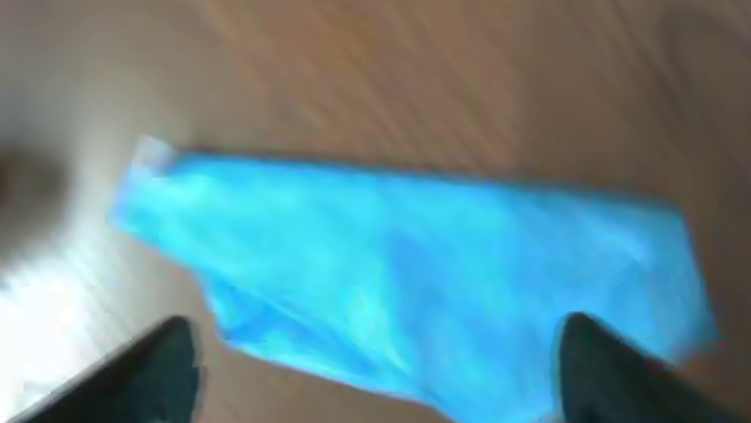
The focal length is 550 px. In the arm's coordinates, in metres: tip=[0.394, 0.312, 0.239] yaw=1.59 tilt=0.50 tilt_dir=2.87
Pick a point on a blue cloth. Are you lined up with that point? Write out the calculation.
Blue cloth: at (396, 281)
Going straight down, the gripper lands at: (311, 230)
Gap right in the picture ≈ 0.053 m
Gap up in the picture ≈ -0.033 m
Picture right, in the arm's axes = (cos(yaw), sin(yaw)) = (cos(1.59), sin(1.59)) = (-0.019, 1.000)
Picture up, in the arm's axes = (-sin(yaw), cos(yaw)) = (-1.000, -0.019)
Move = gap right × picture right + gap up × picture up = 0.053 × (-0.019, 1.000) + (-0.033) × (-1.000, -0.019) = (0.032, 0.054) m
Target = tip + move = (0.394, 0.312) + (0.032, 0.054) = (0.426, 0.366) m
Length of the move = √(0.032² + 0.054²) = 0.063 m
Lined up (within 0.02 m)? 0.063 ≥ 0.02, so no
